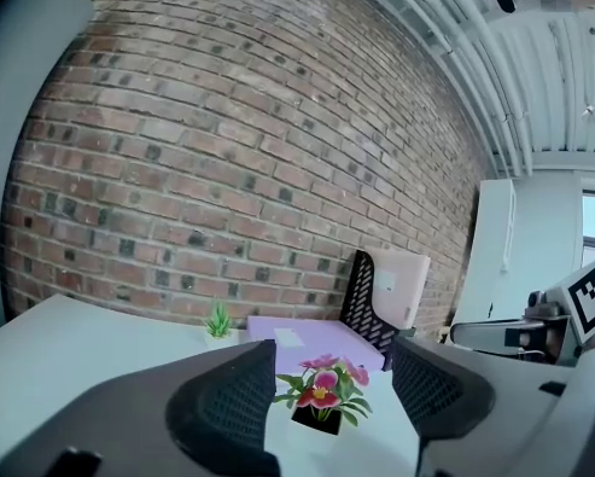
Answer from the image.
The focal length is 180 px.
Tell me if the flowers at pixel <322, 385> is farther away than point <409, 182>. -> no
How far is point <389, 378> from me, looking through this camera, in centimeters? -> Looks like 34.8 cm.
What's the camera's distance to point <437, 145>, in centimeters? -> 80.1 cm from the camera.
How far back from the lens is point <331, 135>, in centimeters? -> That's 55.9 cm.
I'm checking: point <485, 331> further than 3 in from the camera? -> yes
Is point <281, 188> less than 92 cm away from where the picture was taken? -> yes
